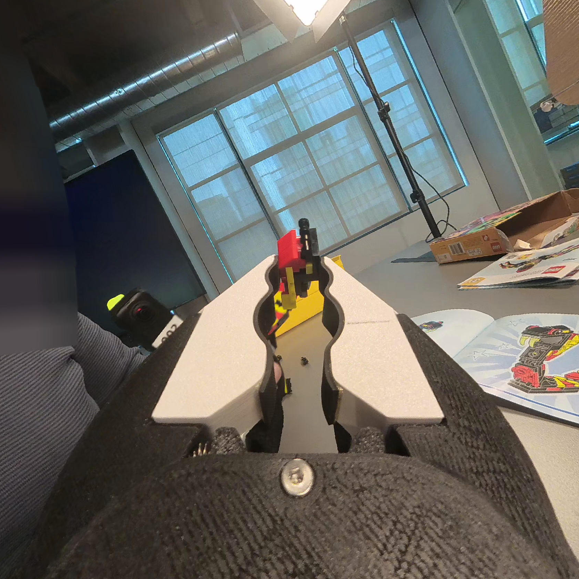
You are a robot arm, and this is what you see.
- Along the viewing direction, how far away is the point at 381,142?
- 316.7 centimetres.
- Depth check: is the open instruction booklet @ 507,365 in front of the cardboard box @ 489,236 from the camera's point of view? Reply YES or NO.
- YES.
- What's the z-distance of the point at 107,342 from the camera?
- 44.2 centimetres.
- distance from camera to the point at 552,249?
- 33.3 centimetres.
- Depth estimate for the point at 513,192, please.
- 285.6 centimetres.
- Which is at less depth: the point at 536,127 or the point at 321,325?
- The point at 321,325.
- Find the distance between the point at 288,138 and the camera.
- 317.3 centimetres.
